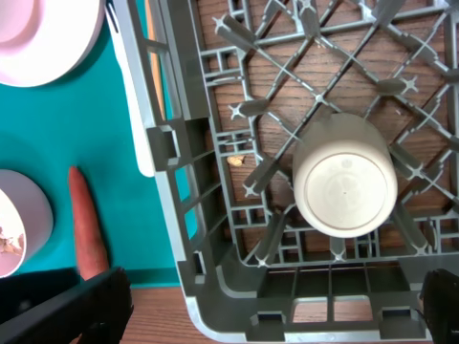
gripper tip distance to the upturned white cup near (344, 186) (m) = 0.087
